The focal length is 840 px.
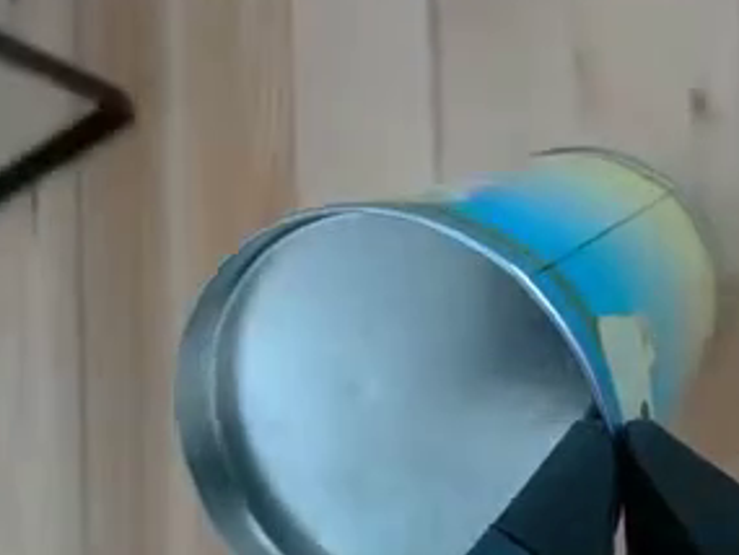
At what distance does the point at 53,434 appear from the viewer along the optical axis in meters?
0.289

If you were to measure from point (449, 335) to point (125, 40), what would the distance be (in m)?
0.211

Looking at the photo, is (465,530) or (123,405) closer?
(465,530)

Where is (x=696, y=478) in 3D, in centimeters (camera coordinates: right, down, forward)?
(3.3, 2.1, 8.1)

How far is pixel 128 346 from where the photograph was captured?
282mm

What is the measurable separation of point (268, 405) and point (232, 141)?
15.6cm

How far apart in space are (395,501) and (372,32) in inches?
6.71

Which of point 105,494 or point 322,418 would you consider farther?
point 105,494

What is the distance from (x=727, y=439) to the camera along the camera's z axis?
0.678 ft

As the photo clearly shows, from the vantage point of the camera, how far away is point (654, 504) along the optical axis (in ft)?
0.260

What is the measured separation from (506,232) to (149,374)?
0.184 meters

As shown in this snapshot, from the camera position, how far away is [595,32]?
234mm

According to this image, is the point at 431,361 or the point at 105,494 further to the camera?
the point at 105,494

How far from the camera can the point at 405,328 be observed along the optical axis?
12.6 cm

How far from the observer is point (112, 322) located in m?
0.285

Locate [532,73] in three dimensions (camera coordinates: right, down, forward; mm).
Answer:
(47, -58, 240)

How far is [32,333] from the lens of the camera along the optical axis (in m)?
0.297
